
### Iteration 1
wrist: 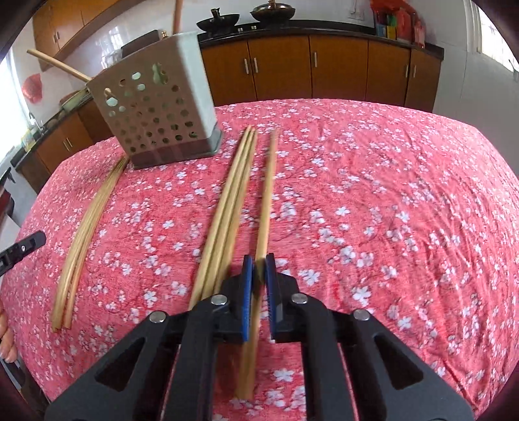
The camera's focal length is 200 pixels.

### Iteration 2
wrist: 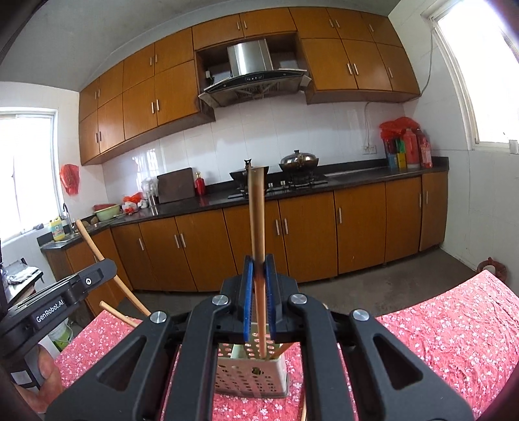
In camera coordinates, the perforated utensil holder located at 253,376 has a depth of 0.195m.

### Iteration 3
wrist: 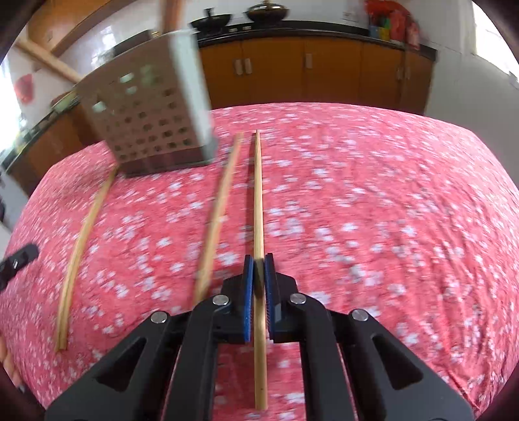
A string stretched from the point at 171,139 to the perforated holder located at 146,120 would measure 0.035m.
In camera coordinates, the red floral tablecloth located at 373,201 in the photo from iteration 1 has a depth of 0.150m.

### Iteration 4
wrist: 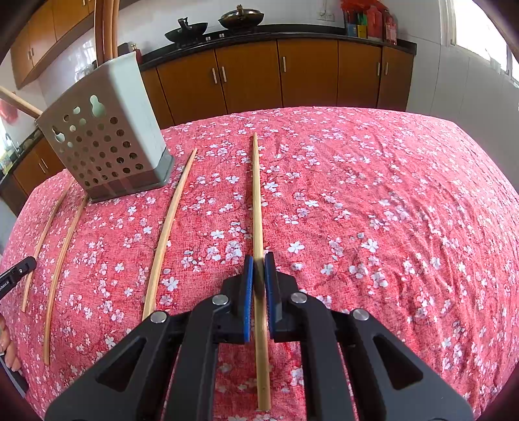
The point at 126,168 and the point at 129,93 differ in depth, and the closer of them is the point at 129,93.
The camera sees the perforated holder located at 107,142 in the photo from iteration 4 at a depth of 0.145m.
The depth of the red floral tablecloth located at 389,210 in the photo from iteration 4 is 0.146m.
